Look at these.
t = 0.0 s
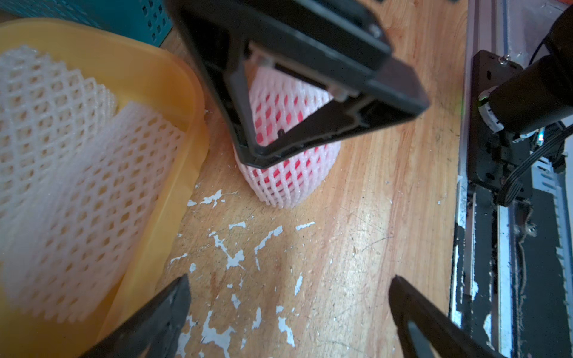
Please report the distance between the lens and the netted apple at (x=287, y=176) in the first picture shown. About 137 millimeters
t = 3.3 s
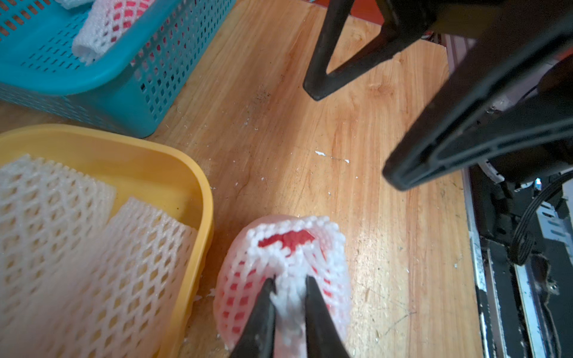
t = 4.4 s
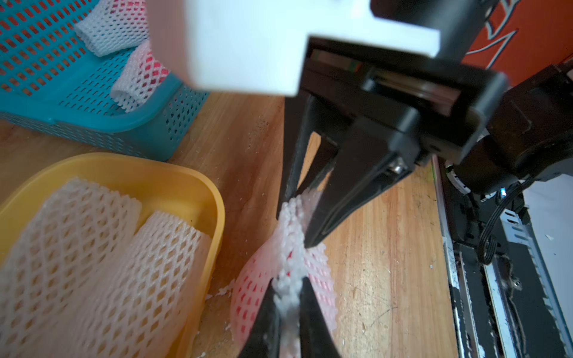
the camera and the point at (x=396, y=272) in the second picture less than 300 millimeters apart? Yes
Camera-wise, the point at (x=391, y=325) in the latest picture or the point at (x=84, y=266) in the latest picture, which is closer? The point at (x=84, y=266) in the latest picture
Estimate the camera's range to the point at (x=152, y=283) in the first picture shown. About 139 millimeters
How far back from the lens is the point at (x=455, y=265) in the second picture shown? About 204 millimeters
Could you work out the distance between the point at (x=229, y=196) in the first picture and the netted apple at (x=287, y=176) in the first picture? About 76 millimeters
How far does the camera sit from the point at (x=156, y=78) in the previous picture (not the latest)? About 187 millimeters
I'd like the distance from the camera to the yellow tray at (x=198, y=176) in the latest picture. About 182 millimeters
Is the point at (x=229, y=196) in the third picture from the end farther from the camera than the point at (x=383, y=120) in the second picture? No
